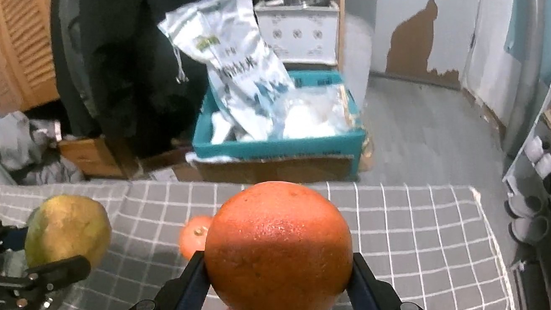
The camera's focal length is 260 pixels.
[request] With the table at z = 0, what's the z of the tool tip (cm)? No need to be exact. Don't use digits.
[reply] seventeen centimetres
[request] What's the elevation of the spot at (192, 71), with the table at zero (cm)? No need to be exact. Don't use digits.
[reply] three centimetres
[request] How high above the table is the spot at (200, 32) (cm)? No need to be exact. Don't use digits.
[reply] fifteen centimetres
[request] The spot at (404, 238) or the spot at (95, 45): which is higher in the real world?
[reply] the spot at (95, 45)
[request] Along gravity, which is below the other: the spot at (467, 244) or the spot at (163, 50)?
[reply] the spot at (467, 244)
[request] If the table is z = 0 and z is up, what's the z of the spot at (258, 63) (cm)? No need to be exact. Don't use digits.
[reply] three centimetres
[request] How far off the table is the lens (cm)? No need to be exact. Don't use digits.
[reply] thirty centimetres
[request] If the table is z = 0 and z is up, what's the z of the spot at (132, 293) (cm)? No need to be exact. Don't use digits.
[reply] zero centimetres
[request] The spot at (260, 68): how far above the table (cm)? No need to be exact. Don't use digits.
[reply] two centimetres
